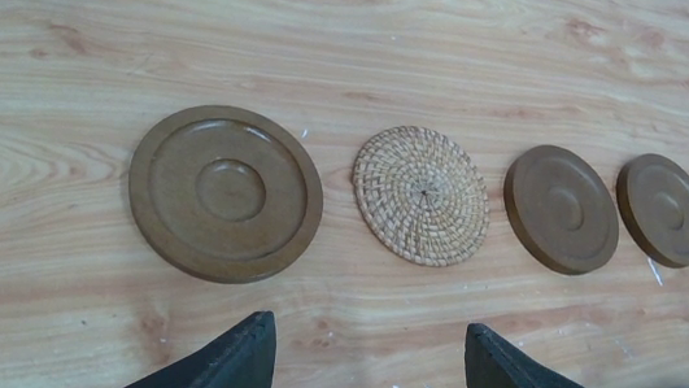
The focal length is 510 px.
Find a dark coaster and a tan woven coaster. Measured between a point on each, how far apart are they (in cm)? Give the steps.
Dark coaster: at (558, 201), depth ~ 40.3 cm
Tan woven coaster: at (419, 188), depth ~ 35.3 cm
Offset in the image plane ~ 11.6 cm
Depth offset = 40.3 - 35.3 = 5.0 cm
Total distance = sqrt(offset in the image plane**2 + depth offset**2) = sqrt(11.6**2 + 5.0**2) = 12.6 cm
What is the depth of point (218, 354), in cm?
11.0
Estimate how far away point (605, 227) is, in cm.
41.3
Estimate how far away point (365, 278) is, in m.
0.320
